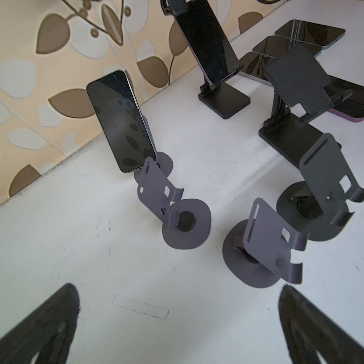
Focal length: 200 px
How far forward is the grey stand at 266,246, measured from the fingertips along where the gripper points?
Ignoring sideways offset, the grey stand at 266,246 is ahead of the fingertips along the gripper's pointing direction by 10.0 centimetres.
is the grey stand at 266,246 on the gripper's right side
Yes.
